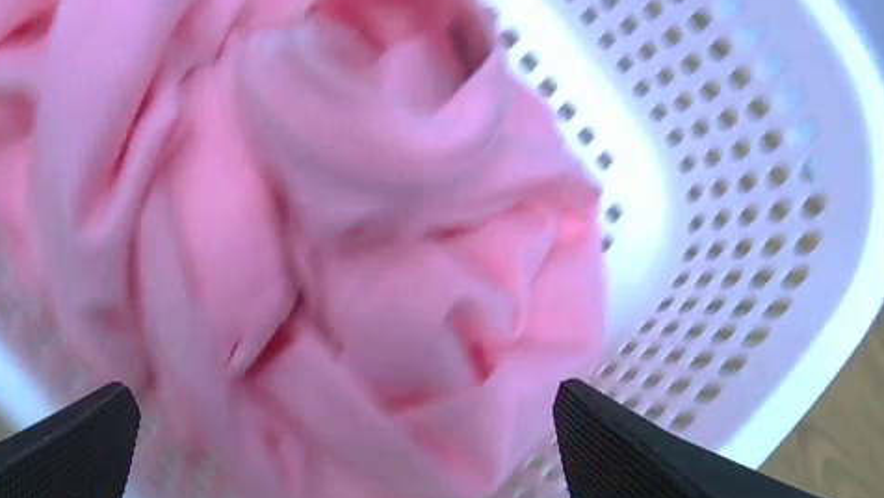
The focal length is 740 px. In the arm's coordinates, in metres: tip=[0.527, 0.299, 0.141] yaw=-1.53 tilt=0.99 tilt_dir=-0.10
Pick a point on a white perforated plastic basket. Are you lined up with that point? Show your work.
White perforated plastic basket: at (691, 51)
Going straight down, the gripper lands at: (316, 393)
Offset right in the image ≈ 0.131 m
Offset up in the image ≈ 0.112 m
Image right, in the arm's axes = (cos(yaw), sin(yaw)) = (cos(-1.53), sin(-1.53)) = (0.041, -0.999)
Image up, in the arm's axes = (-sin(yaw), cos(yaw)) = (0.999, 0.041)
Move = offset right × image right + offset up × image up = 0.131 × (0.041, -0.999) + 0.112 × (0.999, 0.041) = (0.117, -0.126) m
Goal = tip + move = (0.527, 0.299) + (0.117, -0.126) = (0.644, 0.173) m
Distance to move = √(0.117² + (-0.126)²) = 0.172 m
Lined up (within 0.02 m)? 0.172 ≥ 0.02, so no
